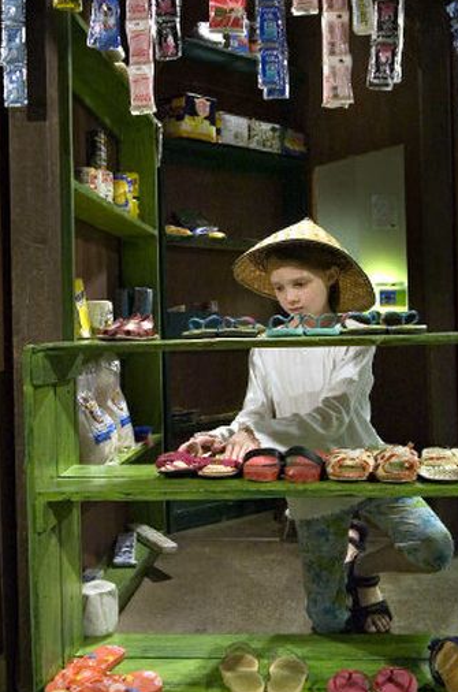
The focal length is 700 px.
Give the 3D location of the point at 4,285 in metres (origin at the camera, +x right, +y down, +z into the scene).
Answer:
(-0.69, -0.19, 2.16)

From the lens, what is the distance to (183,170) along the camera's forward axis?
13.3 ft

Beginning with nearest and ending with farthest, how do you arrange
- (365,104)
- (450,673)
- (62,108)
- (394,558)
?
(450,673) → (62,108) → (394,558) → (365,104)

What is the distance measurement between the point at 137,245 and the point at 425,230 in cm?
146

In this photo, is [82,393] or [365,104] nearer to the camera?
[82,393]

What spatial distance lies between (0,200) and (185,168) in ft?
6.69

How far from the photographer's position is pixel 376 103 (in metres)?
3.86

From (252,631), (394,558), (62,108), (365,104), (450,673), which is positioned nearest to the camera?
(450,673)

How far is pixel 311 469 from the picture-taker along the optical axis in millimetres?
1757

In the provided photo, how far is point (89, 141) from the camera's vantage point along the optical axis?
279 centimetres

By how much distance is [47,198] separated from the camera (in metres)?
2.06

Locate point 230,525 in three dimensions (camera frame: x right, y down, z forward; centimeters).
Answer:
(1, 101, 395)

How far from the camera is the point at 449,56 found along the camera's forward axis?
3421mm

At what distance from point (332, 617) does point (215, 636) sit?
0.36m

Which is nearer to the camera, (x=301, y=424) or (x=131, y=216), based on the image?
(x=301, y=424)

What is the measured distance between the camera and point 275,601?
286 centimetres

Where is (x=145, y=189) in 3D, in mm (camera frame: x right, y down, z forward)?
(-401, -753, 3344)

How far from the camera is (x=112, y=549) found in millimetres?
3076

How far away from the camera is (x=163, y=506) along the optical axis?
3.54 meters

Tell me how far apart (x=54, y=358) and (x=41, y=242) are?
394mm

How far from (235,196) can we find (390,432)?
1.70m

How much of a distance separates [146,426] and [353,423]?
1.42 meters

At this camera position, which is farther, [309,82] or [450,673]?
[309,82]
